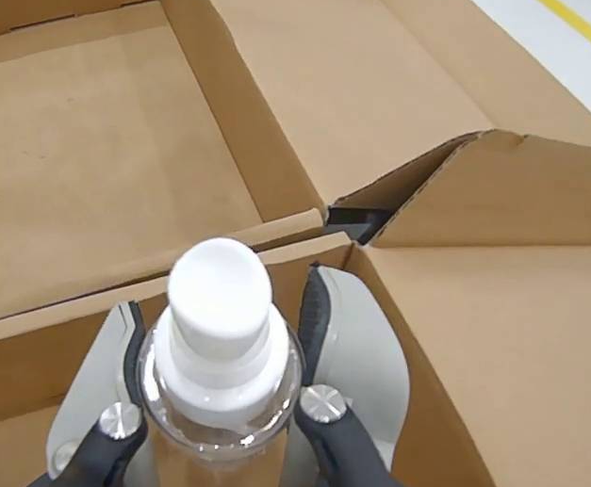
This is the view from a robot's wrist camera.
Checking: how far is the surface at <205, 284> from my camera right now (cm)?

about 7.9 centimetres

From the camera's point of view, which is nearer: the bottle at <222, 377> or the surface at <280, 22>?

the bottle at <222, 377>

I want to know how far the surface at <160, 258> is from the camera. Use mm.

about 177 millimetres

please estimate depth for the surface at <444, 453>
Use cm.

about 16.0 centimetres

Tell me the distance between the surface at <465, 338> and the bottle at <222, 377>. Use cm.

about 12.2 centimetres

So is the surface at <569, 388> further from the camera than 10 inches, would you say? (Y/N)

N

